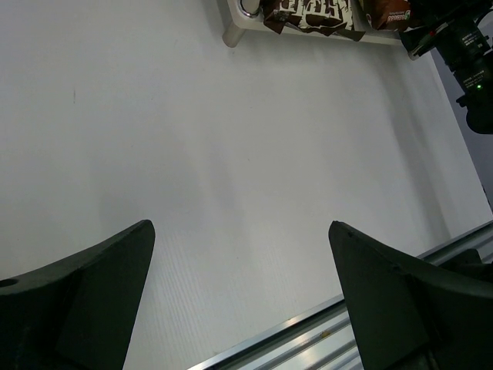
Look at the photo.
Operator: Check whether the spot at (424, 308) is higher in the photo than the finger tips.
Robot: No.
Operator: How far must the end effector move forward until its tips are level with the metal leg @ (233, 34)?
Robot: Something like 14.1 inches.
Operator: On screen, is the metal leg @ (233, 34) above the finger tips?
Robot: Yes.
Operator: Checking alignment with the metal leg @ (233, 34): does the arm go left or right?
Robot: For the metal leg @ (233, 34), it's left.
